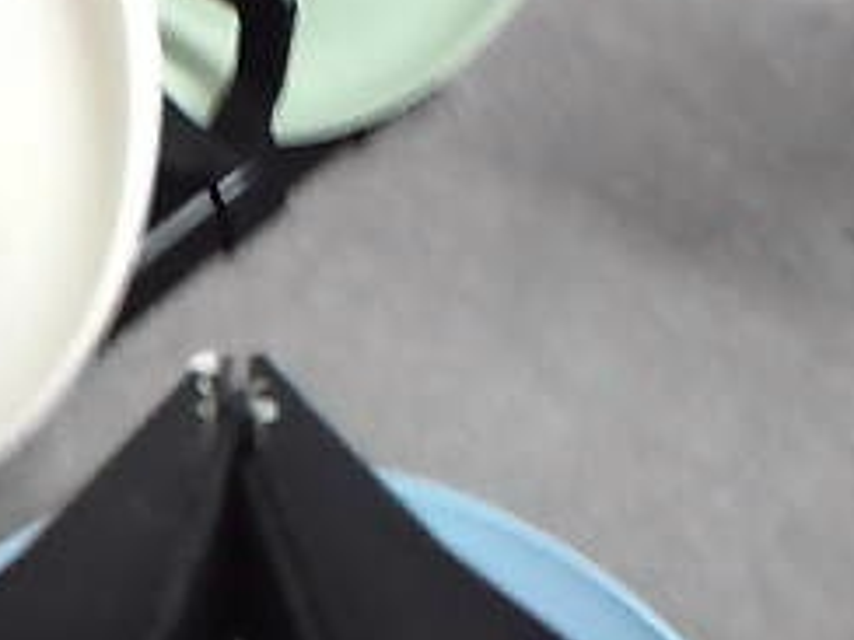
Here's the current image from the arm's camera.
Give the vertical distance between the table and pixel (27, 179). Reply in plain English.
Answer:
Pixel (27, 179) is 9.2 centimetres above the table.
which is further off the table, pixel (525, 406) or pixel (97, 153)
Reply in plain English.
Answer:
Of pixel (525, 406) and pixel (97, 153), pixel (97, 153) is higher.
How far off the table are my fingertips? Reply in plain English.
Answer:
The fingertips are 22.6 centimetres off the table.
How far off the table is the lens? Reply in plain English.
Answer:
The lens's height over the table is 33.7 centimetres.
